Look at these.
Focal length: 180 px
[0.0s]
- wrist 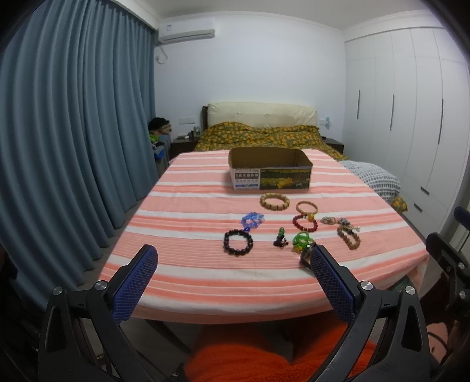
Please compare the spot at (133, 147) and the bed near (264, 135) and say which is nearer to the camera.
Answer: The spot at (133, 147).
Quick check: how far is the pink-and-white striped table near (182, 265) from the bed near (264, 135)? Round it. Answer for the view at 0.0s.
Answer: 7 ft.
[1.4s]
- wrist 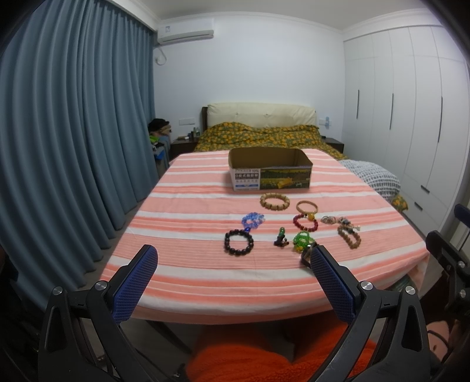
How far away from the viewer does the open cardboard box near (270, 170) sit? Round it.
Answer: 2 ft.
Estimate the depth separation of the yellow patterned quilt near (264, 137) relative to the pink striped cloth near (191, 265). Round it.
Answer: 7 ft.
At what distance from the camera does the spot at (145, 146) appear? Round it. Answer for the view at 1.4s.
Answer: 6 ft.
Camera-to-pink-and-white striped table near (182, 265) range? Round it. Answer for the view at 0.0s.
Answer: 1 ft.
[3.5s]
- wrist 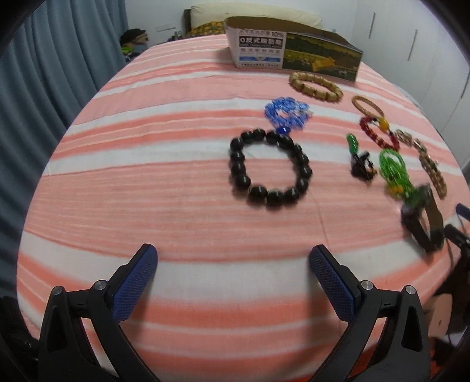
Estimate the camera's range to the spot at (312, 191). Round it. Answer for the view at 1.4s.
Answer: 2 ft.
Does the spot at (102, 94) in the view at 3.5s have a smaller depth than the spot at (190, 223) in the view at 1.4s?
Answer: Yes.
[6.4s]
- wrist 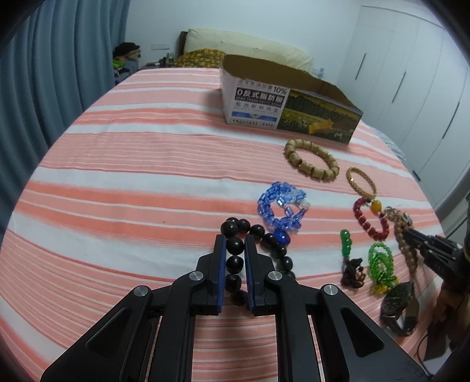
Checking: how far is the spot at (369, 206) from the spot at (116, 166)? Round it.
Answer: 1 ft.
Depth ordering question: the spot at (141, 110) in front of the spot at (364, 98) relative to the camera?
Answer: Yes.
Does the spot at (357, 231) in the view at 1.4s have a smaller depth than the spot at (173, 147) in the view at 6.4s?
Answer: No.
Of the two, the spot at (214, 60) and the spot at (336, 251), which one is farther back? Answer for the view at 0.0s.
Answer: The spot at (214, 60).
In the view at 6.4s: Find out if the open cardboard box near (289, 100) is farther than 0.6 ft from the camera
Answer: Yes.
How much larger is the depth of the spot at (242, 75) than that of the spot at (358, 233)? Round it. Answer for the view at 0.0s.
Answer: 6 ft.
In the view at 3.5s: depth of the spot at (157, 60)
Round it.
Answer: 1 ft.
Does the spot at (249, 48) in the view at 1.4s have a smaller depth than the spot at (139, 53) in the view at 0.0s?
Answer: No.
